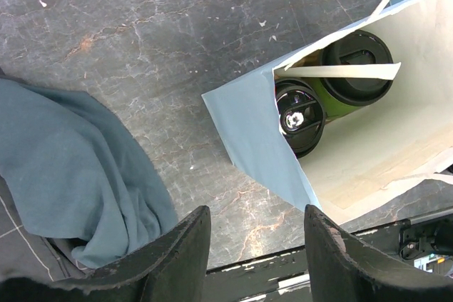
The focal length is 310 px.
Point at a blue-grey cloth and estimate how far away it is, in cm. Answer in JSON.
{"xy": [75, 168], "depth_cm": 30.1}
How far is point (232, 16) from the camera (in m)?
0.423
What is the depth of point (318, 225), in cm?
11.4
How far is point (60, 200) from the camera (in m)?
0.297
